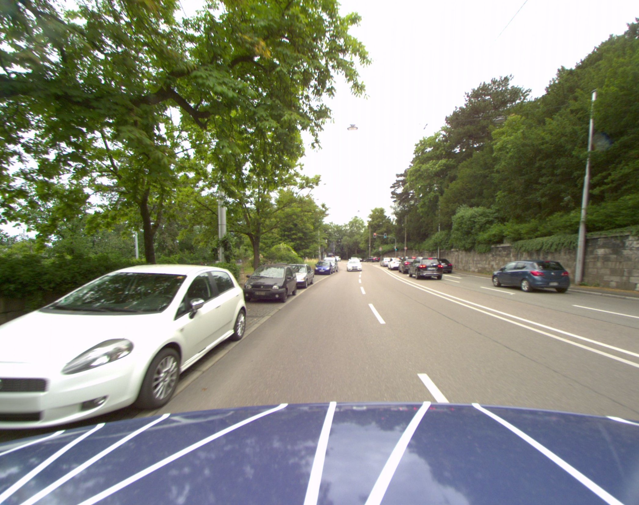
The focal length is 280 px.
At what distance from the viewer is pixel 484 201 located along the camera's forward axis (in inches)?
1051

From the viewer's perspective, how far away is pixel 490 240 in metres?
21.8

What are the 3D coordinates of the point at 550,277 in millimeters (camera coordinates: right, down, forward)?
(9341, 992, 10691)

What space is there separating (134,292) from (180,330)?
2.91 ft

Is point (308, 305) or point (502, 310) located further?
point (308, 305)

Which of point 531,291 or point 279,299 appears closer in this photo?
point 279,299

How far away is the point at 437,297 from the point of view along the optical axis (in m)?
11.5

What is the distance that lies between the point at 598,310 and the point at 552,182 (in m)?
9.76

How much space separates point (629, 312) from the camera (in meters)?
7.80

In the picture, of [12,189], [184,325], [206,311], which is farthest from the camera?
[12,189]

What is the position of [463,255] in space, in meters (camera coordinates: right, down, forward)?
(15.47, 0.33, 28.92)

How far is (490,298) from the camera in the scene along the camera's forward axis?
35.9ft

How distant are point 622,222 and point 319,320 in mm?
13457

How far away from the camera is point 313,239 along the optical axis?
1316 inches

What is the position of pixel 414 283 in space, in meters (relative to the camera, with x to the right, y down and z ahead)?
(6.26, 2.05, 17.79)

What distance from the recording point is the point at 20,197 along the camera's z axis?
23.0ft

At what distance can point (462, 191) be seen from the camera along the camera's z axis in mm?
31372

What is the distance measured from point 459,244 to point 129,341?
3044 centimetres

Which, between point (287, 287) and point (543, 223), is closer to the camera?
point (287, 287)

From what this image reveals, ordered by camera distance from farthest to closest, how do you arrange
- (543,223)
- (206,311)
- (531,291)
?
1. (543,223)
2. (531,291)
3. (206,311)

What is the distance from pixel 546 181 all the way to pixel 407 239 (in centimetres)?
5002

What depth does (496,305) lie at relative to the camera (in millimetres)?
9171

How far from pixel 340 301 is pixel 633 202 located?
1227 cm
